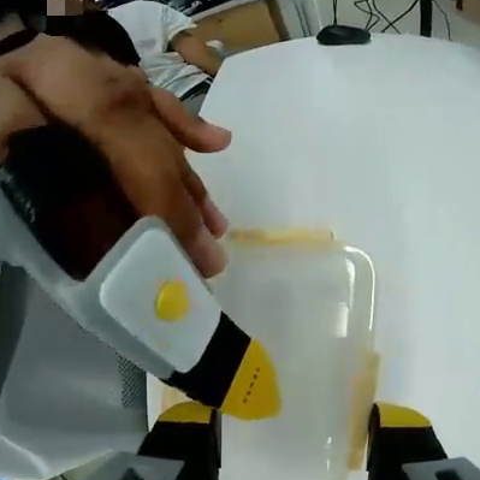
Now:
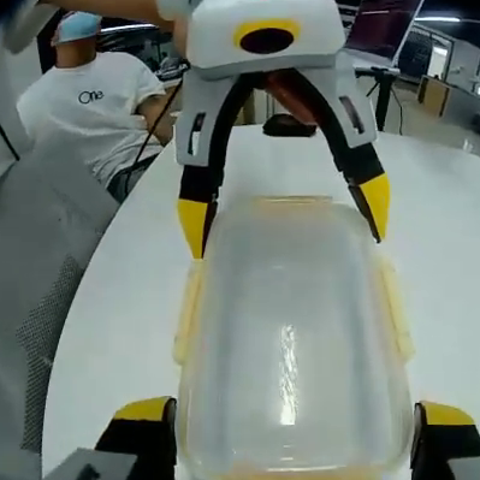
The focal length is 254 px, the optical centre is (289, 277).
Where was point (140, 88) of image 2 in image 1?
[167, 27]
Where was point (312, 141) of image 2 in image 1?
[367, 49]
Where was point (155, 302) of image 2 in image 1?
[255, 194]
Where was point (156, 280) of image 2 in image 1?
[251, 176]
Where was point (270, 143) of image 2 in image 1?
[326, 52]
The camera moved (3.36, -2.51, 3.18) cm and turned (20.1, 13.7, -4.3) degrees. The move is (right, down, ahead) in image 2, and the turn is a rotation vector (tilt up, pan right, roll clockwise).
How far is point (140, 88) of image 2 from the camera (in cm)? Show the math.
Same point in image 1: (167, 27)
Lens distortion: too large to triangulate
Depth by eye ≈ 56.9 cm
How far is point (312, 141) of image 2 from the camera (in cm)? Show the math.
Same point in image 1: (367, 49)
Lens distortion: too large to triangulate
Depth by eye ≈ 40.9 cm
